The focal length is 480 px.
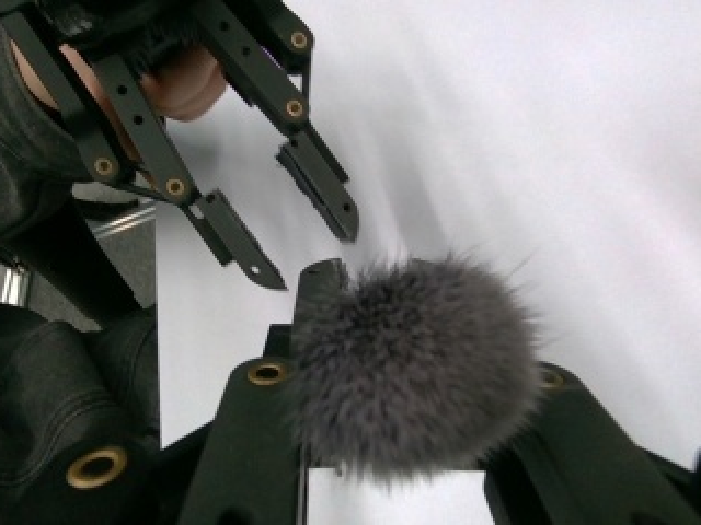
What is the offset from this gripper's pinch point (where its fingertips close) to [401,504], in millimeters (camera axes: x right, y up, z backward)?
(16, -87, -71)

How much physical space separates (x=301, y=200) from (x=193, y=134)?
0.114 meters

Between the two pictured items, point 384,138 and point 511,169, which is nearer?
point 511,169

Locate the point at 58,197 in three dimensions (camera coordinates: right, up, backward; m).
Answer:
(-0.189, 0.042, -0.298)

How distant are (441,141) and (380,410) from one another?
9.14 inches

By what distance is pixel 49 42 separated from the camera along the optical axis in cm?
14.5

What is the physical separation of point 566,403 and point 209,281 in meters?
0.222

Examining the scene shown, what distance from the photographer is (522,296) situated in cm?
21.4

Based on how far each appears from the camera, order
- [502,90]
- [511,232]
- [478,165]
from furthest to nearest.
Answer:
1. [502,90]
2. [478,165]
3. [511,232]

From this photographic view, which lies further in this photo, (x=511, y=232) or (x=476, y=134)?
(x=476, y=134)

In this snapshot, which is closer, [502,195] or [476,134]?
[502,195]

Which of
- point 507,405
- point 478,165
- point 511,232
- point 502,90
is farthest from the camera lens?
point 502,90

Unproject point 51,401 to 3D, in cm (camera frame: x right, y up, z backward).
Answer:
(-18.2, -8.5, -28.0)

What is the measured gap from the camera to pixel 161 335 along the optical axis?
0.828 feet

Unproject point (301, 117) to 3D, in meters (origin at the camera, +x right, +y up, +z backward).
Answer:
(-0.017, 0.049, -0.158)

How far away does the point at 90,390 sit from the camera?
0.939ft

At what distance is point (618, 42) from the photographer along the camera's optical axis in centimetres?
27.5

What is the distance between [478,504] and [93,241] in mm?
432

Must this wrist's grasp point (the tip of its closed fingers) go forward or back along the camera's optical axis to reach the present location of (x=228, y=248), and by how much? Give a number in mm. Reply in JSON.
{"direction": "forward", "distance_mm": 44}

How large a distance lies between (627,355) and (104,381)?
30.8cm

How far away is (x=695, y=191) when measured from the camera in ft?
0.716

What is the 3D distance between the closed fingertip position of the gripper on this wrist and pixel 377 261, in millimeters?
128

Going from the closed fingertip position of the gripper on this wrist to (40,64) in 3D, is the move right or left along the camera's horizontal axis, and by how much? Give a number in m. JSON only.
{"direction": "left", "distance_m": 0.099}

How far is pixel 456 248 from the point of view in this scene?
234mm

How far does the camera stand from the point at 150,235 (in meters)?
1.121

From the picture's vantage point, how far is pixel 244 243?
0.156m

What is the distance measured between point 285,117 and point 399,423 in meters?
0.123
